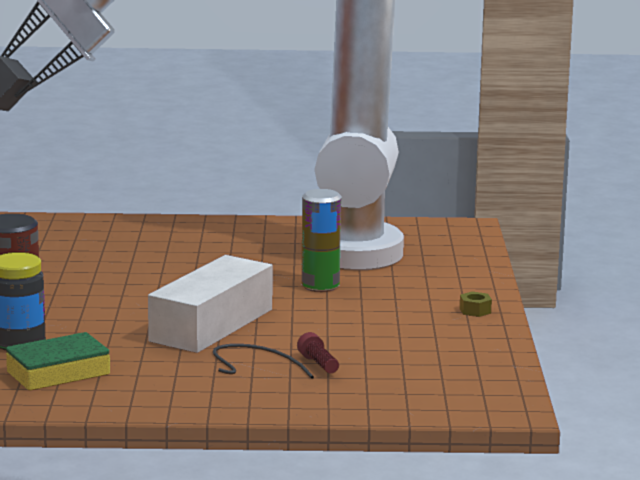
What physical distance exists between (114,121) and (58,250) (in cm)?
324.9

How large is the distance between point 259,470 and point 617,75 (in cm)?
343.6

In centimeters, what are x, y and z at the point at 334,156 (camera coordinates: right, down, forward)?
(2.0, -11.6, 260.6)

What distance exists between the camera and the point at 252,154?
558.9 cm

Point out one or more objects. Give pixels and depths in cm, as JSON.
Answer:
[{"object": "box", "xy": [209, 303], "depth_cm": 235.0}]

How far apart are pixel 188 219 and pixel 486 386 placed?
751mm

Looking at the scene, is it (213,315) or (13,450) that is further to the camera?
(13,450)

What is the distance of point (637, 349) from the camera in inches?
163.37

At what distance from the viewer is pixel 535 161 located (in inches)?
168.12

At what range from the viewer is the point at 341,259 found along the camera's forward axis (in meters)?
2.640

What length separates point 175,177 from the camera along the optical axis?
5.352 meters

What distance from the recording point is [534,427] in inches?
84.46

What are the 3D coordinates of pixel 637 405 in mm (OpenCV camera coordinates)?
(653, 340, 3856)

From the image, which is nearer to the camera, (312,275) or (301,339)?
(301,339)

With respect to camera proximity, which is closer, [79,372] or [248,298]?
[79,372]

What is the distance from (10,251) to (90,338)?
22.9cm

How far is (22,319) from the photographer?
7.617 ft

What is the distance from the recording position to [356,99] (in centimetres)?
259.3
